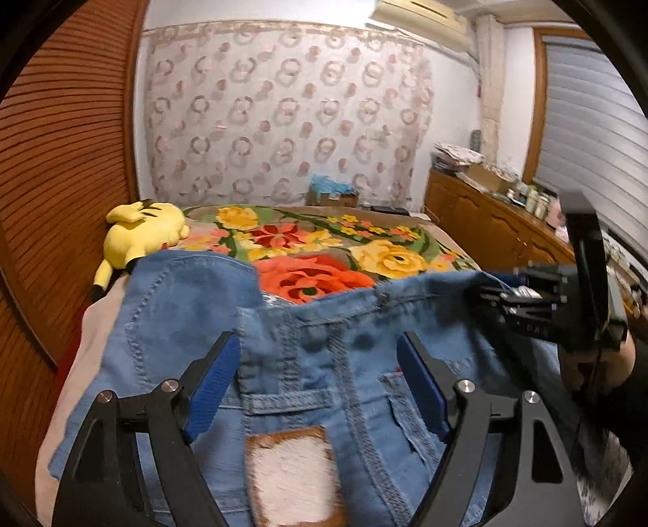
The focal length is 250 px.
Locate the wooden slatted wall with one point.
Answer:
[52, 183]

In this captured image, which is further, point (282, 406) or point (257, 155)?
point (257, 155)

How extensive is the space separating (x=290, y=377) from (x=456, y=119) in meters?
2.313

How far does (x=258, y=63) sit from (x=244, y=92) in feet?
0.766

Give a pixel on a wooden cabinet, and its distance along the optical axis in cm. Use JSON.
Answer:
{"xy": [494, 231], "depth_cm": 129.2}

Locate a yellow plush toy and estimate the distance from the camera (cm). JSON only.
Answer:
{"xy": [137, 235], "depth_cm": 59.0}

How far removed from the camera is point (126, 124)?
1.984ft

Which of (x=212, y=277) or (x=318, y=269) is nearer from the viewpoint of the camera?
(x=212, y=277)

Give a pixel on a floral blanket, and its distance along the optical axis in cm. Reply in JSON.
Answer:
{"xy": [315, 260], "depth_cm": 85.5}

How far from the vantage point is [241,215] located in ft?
3.576

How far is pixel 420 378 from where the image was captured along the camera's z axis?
0.274ft

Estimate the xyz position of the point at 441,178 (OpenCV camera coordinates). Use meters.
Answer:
(0.989, -0.755, 1.738)

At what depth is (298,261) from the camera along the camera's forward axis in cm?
83.3

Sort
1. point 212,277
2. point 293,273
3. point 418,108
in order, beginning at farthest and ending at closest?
point 418,108
point 293,273
point 212,277

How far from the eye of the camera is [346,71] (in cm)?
133.7

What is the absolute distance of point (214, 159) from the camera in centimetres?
155.9

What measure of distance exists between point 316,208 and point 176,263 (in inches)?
44.17

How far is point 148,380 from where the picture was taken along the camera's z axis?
0.130m

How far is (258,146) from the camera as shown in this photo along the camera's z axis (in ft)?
5.163

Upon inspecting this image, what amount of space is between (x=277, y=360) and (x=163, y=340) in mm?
96

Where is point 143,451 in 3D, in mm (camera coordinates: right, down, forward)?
(-99, 101, 90)
